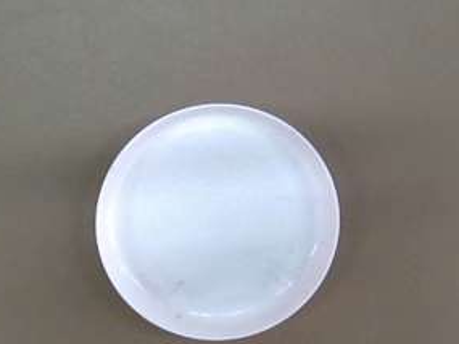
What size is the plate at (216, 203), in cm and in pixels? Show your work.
Real size ≈ 18.6 cm
Edges: (95, 222), (339, 222)
Size in pixels = 339 - 95 = 244 px
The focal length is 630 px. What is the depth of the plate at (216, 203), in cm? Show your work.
Depth = focal length × real size / size in pixels = 630 × 18.6 / 244 = 48.0 cm
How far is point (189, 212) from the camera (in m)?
0.485
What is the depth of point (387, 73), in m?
0.477
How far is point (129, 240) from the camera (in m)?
0.484
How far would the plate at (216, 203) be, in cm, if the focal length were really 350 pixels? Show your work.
Depth = focal length × real size / size in pixels = 350 × 18.6 / 244 = 26.7 cm
